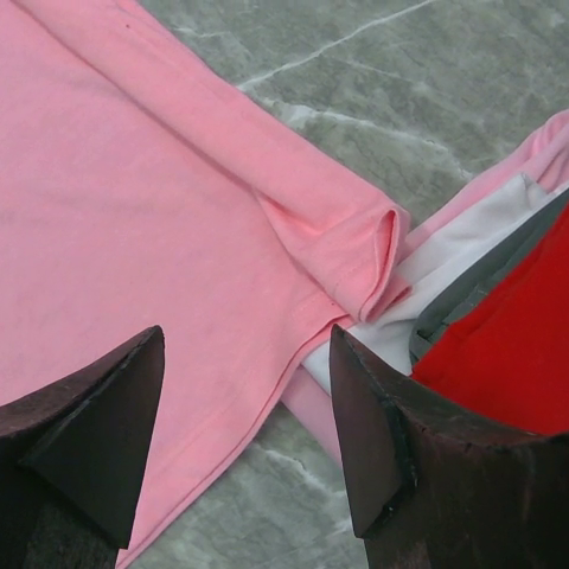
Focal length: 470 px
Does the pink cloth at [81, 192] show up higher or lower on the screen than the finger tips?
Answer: Higher.
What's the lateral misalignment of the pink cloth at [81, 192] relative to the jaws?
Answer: Left by 3.6 in.
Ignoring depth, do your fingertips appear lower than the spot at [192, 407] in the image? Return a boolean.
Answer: False.
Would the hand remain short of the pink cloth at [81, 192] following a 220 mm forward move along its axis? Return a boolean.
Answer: False
